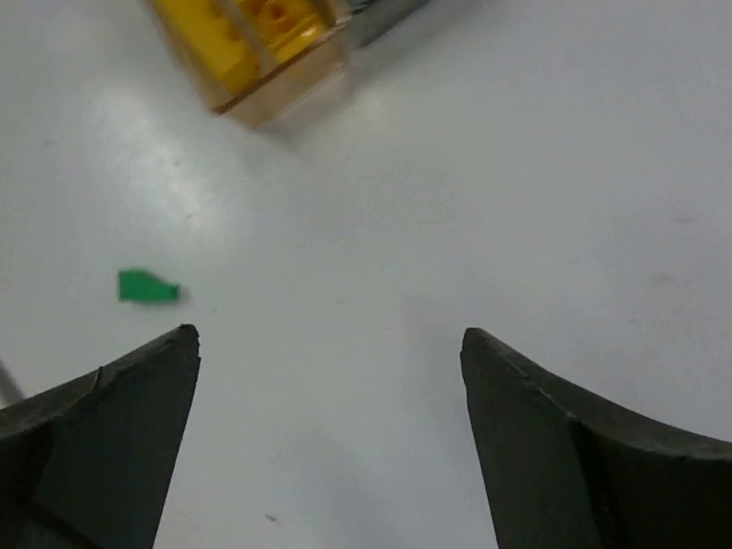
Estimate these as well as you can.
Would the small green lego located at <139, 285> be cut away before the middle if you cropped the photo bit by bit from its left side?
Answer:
Yes.
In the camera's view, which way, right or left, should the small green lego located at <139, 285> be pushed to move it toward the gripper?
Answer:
Right.
